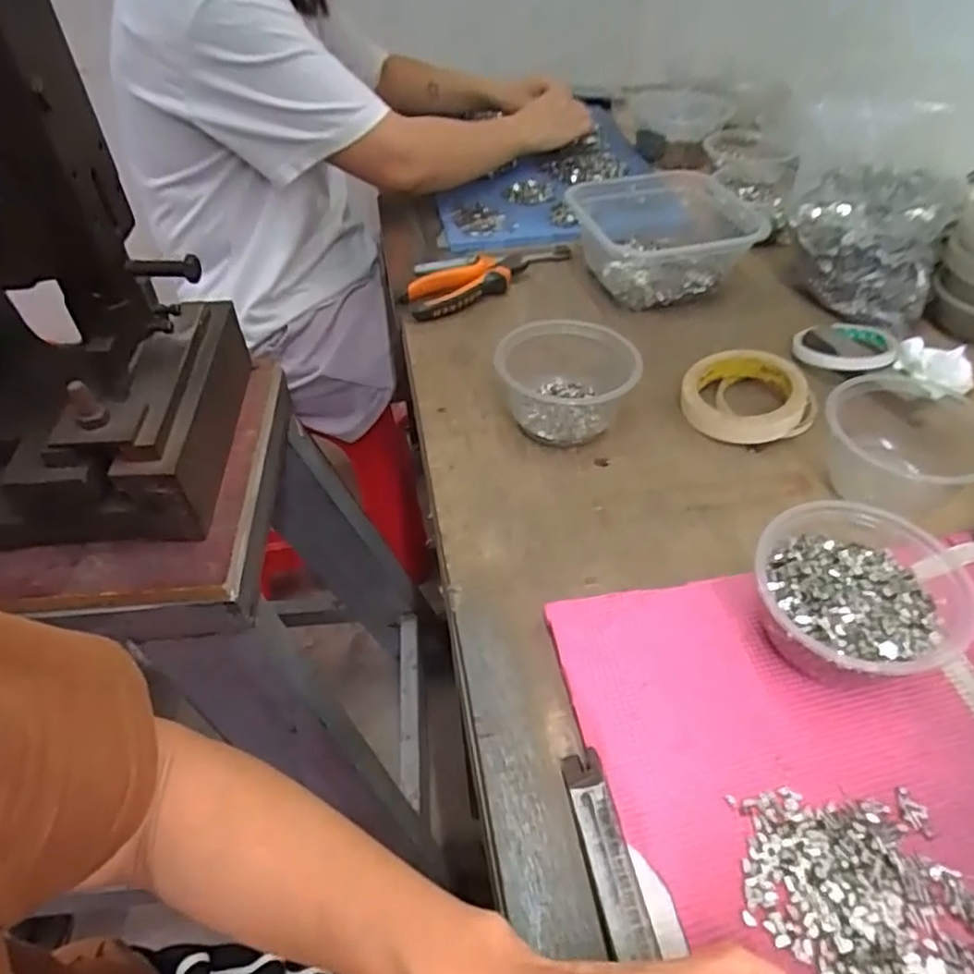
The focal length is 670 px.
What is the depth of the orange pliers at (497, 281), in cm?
73.1
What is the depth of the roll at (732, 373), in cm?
57.5
